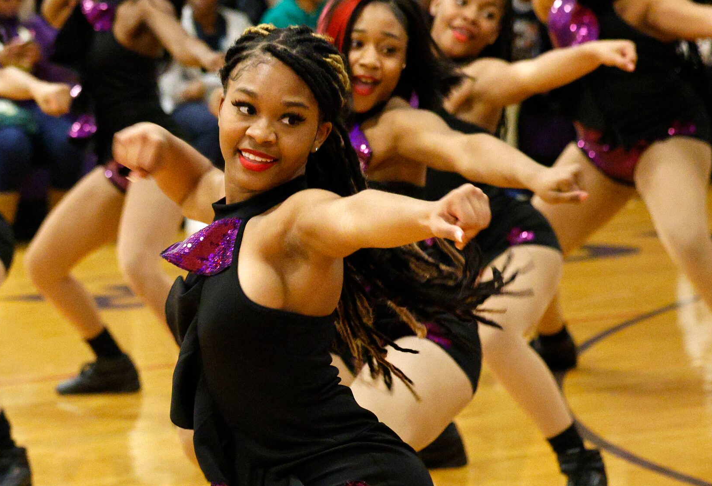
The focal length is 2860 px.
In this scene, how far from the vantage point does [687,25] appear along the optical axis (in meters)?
9.66

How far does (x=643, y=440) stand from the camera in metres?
9.24

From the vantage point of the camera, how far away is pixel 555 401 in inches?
312

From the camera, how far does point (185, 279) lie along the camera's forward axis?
498cm

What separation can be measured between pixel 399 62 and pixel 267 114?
86.5 inches

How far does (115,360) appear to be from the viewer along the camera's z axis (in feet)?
36.7

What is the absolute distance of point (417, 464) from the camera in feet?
15.8

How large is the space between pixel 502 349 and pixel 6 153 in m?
10.1

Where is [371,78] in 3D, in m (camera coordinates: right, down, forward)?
(0.04, -0.40, 6.91)

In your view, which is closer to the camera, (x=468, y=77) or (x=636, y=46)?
(x=468, y=77)

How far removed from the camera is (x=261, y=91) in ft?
15.7

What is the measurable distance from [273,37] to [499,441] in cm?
466

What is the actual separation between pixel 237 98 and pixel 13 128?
12.9m

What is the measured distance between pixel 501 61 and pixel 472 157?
232 cm

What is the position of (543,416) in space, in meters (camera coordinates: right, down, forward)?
(0.52, 0.48, 7.94)

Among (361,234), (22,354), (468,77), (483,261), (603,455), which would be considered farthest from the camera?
(22,354)

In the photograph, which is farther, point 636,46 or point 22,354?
point 22,354

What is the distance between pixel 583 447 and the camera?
8.04 meters

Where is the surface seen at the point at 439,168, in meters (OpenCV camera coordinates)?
(0.20, -0.18, 6.94)

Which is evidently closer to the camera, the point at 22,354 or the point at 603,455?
the point at 603,455

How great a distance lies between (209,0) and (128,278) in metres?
8.62

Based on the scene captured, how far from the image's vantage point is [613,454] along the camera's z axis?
8.95 m

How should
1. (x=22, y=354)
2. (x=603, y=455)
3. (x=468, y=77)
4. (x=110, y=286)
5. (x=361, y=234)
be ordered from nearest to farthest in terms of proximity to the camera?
(x=361, y=234) < (x=468, y=77) < (x=603, y=455) < (x=22, y=354) < (x=110, y=286)
